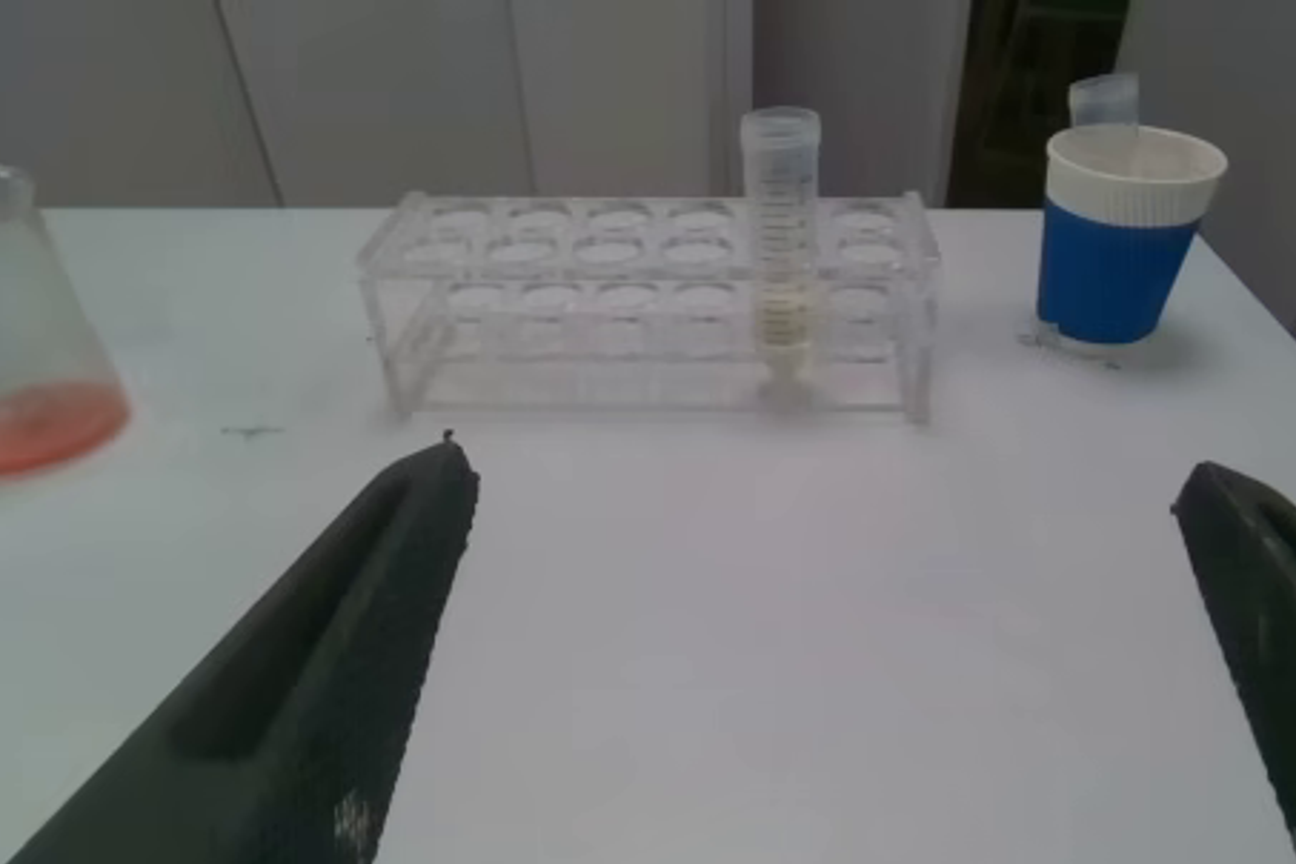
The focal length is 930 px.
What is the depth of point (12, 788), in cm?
27.2
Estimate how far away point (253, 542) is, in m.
0.356
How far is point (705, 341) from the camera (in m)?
0.402
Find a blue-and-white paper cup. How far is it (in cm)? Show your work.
Position in the image: (1114, 161)
Edge pixels: (1124, 341), (1139, 127)
Size in the image = sqrt((1139 - 1124)^2 + (341 - 127)^2) = 215 px
Actual size ≈ 10.0 cm
Depth = focal length * actual size / size in the image = 930 * 10.0 / 215 = 43.3 cm
